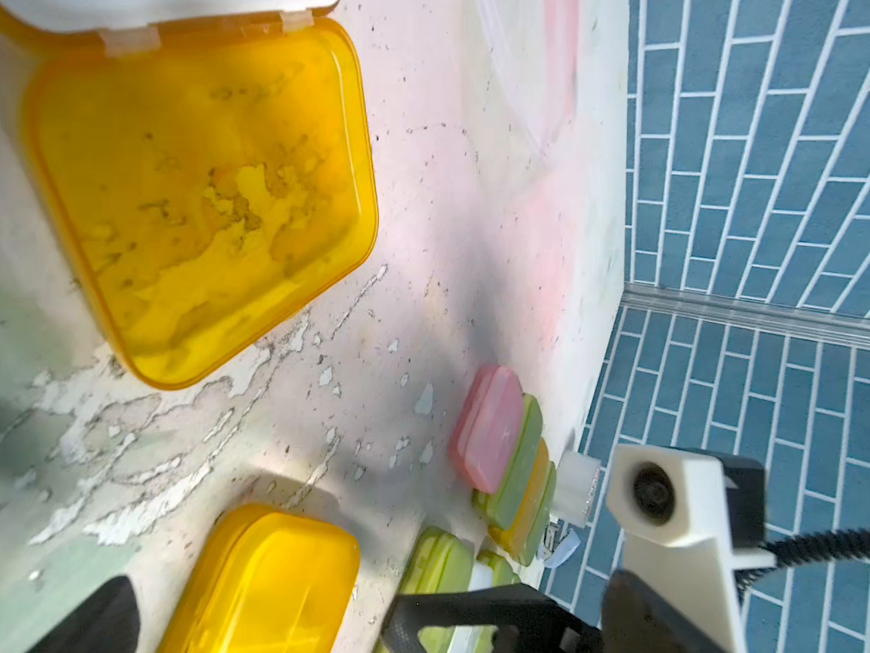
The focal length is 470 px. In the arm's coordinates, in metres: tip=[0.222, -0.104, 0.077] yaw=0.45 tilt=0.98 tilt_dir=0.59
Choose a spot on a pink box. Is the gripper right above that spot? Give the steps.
Pink box: pixel (488, 428)
Where the gripper would land: (166, 455)
Error right in the picture ≈ 0.201 m
Error up in the picture ≈ -0.092 m (measured in the arm's xy plane; from this camera angle, the point appears above the landing spot)
Picture right, in the arm's axes = (cos(yaw), sin(yaw)) = (cos(0.45), sin(0.45)) = (0.900, 0.435)
Picture up, in the arm's axes = (-sin(yaw), cos(yaw)) = (-0.435, 0.900)
Move = error right × picture right + error up × picture up = 0.201 × (0.900, 0.435) + (-0.092) × (-0.435, 0.900) = (0.221, 0.005) m
New position = tip + move = (0.222, -0.104) + (0.221, 0.005) = (0.443, -0.099) m
Length of the move = √(0.221² + 0.005²) = 0.221 m
Lined up (within 0.02 m)? 0.221 ≥ 0.02, so no
